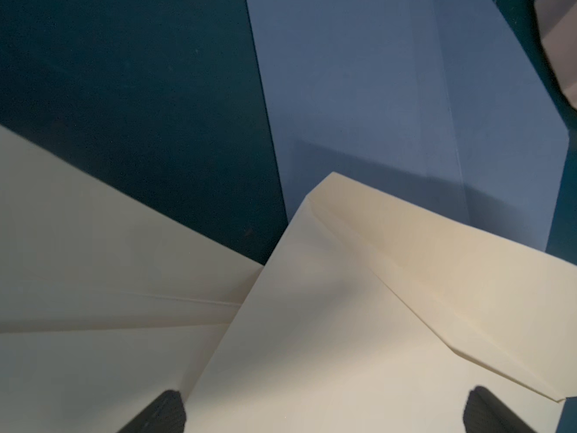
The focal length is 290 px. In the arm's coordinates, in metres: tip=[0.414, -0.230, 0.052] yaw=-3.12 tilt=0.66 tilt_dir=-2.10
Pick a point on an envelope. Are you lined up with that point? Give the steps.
Envelope: pixel (396, 309)
Going straight down, the gripper lands at: (294, 357)
Gap right in the image ≈ 0.051 m
Gap up in the image ≈ 0.015 m
Image right, in the arm's axes = (cos(yaw), sin(yaw)) = (cos(-3.12), sin(-3.12)) = (-1.000, -0.022)
Image up, in the arm's axes = (-sin(yaw), cos(yaw)) = (0.022, -1.000)
Move = gap right × image right + gap up × image up = 0.051 × (-1.000, -0.022) + 0.015 × (0.022, -1.000) = (-0.051, -0.016) m
Target = tip + move = (0.414, -0.230) + (-0.051, -0.016) = (0.363, -0.246) m
Distance to move = √((-0.051)² + (-0.016)²) = 0.053 m
Lined up (within 0.02 m)? 0.053 ≥ 0.02, so no
